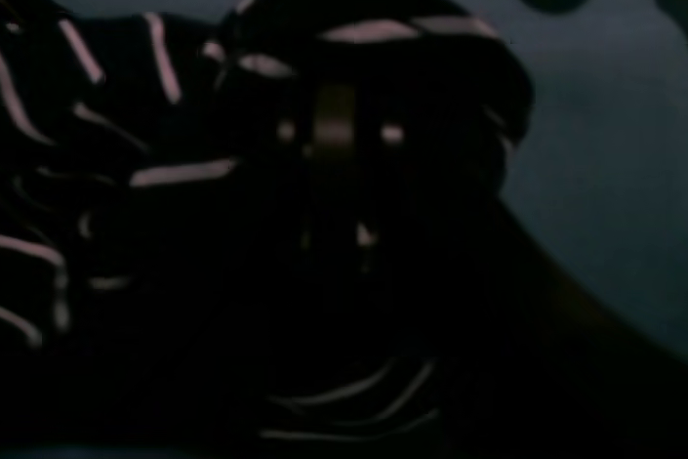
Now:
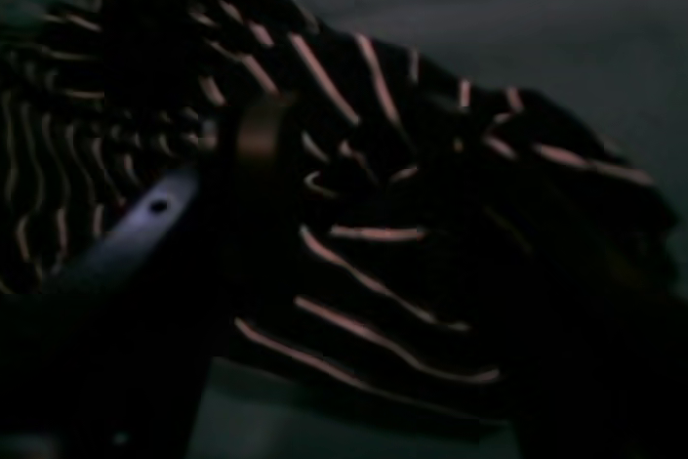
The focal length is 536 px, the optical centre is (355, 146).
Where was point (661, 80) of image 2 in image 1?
[540, 139]
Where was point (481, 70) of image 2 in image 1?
hidden
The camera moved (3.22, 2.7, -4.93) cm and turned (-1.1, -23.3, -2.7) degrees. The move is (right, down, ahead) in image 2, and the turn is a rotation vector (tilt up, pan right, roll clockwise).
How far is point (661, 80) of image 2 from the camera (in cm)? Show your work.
Same point in image 1: (540, 139)
Lens distortion: small
With the camera's turn undone = (540, 139) rotated by (1.1, 23.3, 2.7) degrees = (844, 142)
Disparity in x = 844 − 661 = 183 px
Pixels from centre = 844 − 355 = 489 px
Depth = (focal length × move right − pixels from centre × move ahead) / disparity = (536 × 3.22 − 489 × (-4.93)) / 183 = (1725.92 − (-2410.77)) / 183 = 4136.69 / 183 = 22.6 cm
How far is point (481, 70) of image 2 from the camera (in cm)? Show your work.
Same point in image 1: hidden, so can't triangulate
Depth by eye ≈ 26.2 cm
